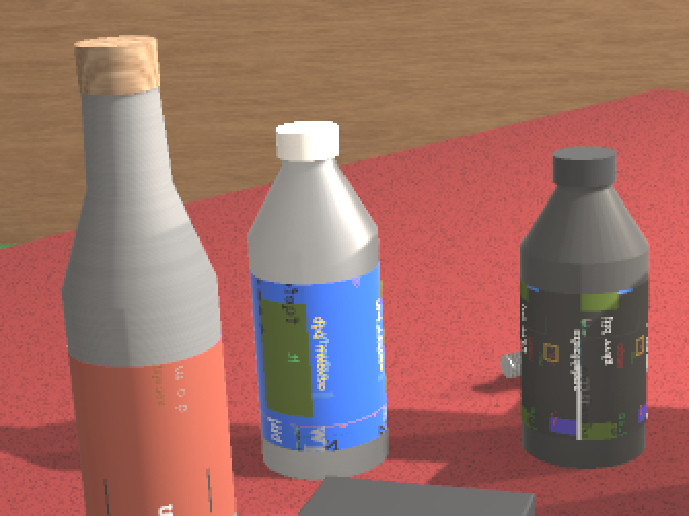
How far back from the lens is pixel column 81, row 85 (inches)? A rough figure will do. ~21 inches
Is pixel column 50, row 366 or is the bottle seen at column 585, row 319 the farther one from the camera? pixel column 50, row 366
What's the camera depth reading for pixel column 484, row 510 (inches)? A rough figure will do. ~19 inches
